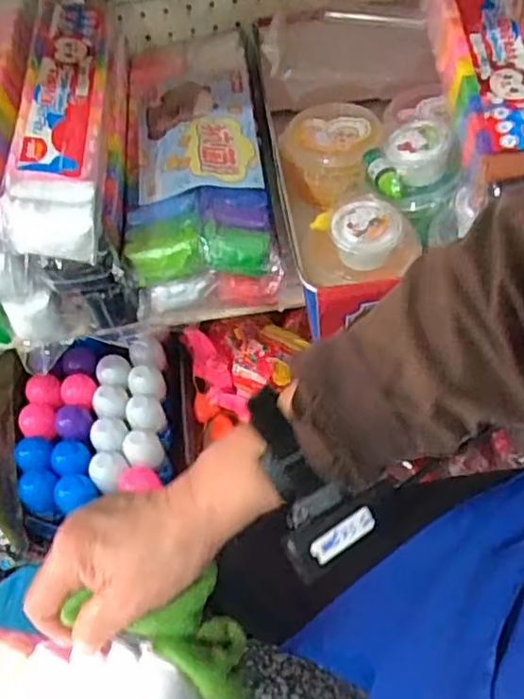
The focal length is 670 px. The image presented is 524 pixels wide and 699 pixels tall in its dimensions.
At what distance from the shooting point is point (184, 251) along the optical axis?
0.560 m

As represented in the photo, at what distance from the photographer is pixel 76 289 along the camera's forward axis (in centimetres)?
56.7

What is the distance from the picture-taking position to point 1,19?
0.668 metres

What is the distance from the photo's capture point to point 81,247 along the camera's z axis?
1.655ft

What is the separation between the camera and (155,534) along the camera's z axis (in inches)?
13.55

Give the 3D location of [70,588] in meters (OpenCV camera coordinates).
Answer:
(-0.102, 0.127, 0.352)

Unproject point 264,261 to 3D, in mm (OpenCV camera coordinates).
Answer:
(2, -74, 567)

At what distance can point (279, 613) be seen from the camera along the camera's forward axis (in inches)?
24.47

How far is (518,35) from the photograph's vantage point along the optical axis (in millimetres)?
566

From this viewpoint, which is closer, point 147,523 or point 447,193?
point 147,523

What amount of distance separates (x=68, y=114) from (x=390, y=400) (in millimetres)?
376

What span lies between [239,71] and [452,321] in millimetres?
484

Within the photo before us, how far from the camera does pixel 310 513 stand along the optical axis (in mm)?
365

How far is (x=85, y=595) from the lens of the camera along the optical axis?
358 mm

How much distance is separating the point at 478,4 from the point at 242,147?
0.767 ft

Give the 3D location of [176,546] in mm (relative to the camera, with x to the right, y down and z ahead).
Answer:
(-44, 101, 342)

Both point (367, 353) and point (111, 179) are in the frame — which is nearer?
point (367, 353)

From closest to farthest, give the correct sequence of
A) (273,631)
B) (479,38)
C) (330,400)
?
(330,400), (479,38), (273,631)

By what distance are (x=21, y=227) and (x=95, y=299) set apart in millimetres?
113

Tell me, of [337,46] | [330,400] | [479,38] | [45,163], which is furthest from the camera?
[337,46]

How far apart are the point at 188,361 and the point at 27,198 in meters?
0.554

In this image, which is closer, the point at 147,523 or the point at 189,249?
the point at 147,523

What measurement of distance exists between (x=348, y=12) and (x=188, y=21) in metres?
0.191
